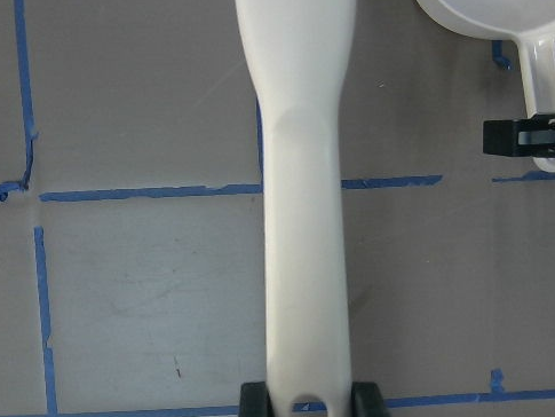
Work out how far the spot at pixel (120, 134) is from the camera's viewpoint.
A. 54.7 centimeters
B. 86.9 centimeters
A
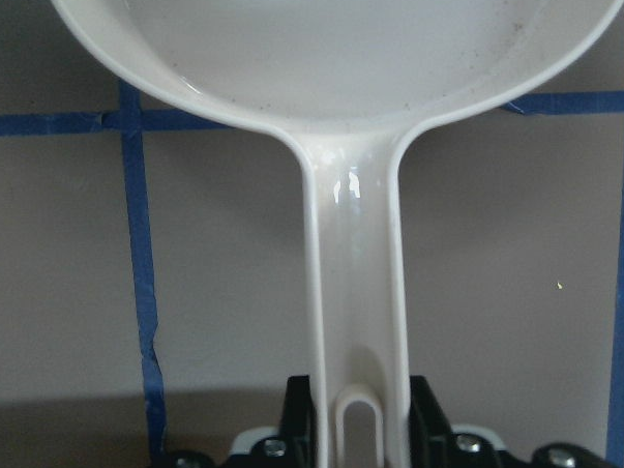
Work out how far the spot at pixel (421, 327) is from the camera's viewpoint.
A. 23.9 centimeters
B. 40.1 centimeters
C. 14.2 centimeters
A
